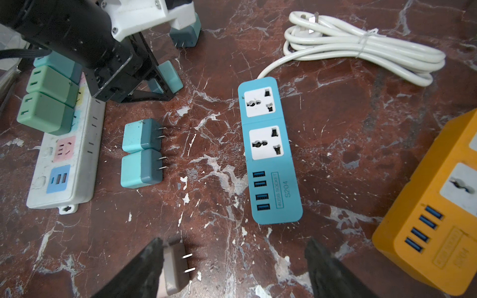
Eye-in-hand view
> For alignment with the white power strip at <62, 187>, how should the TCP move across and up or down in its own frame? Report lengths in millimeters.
It's 233 millimeters to the left and 56 millimeters down.
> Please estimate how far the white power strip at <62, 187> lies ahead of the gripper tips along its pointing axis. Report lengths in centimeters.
About 11.8 centimeters, forward only.
